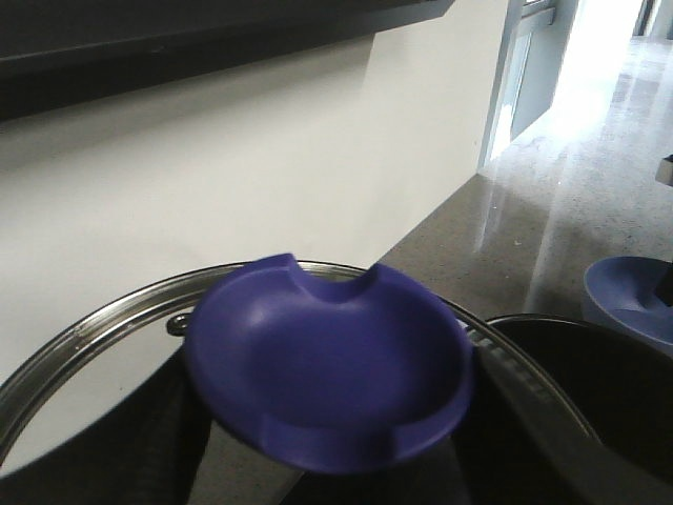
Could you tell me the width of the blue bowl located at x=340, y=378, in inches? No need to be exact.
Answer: 2
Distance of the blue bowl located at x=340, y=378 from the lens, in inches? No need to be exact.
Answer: 4
